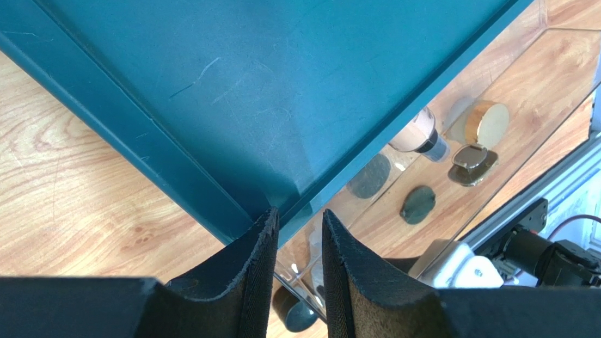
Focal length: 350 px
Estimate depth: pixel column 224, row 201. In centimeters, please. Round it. 13 cm
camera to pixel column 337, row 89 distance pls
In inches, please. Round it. 6 in
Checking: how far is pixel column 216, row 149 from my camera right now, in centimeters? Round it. 13 cm
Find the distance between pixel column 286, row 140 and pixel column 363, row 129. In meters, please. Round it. 0.04 m
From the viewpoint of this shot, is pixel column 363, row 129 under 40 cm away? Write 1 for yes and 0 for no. 1
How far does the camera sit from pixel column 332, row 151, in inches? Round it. 6 in
